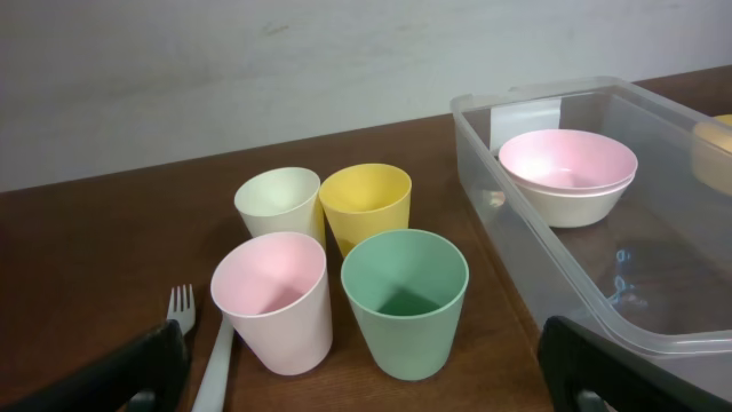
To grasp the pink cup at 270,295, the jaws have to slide left.
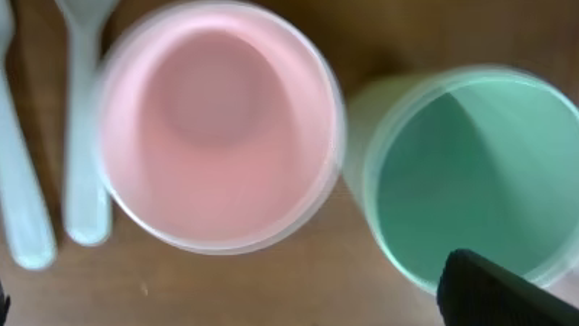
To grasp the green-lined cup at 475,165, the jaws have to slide right.
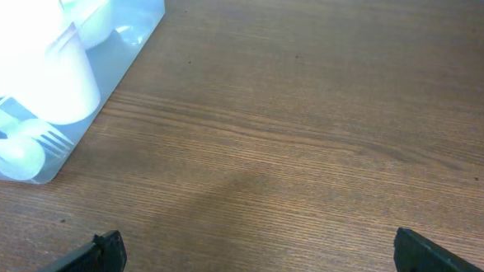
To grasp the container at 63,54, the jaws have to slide left.
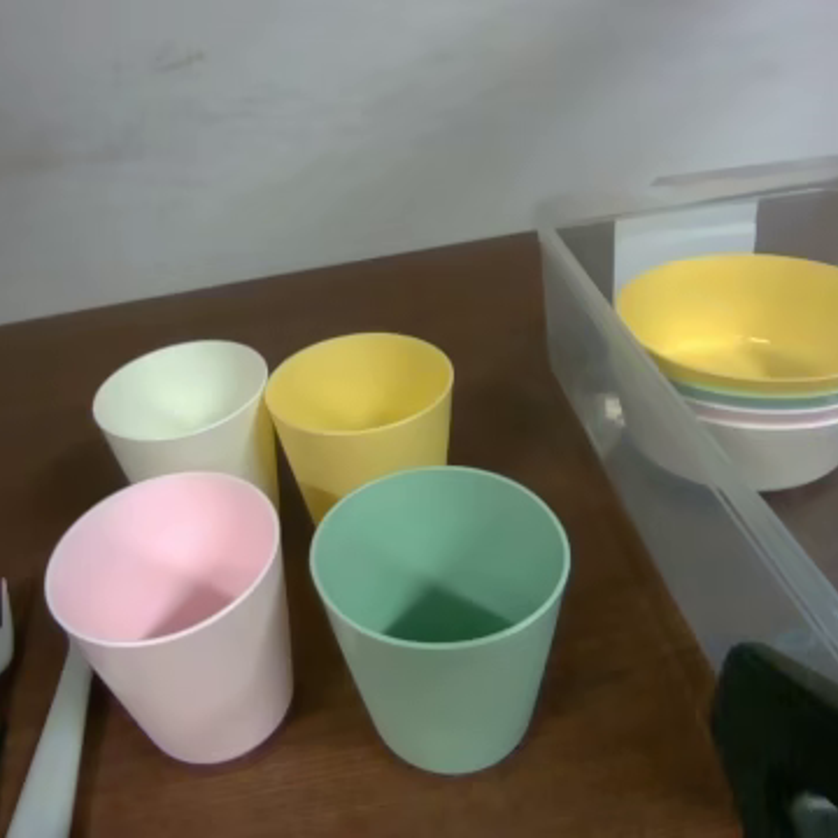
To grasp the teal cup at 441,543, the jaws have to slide right.
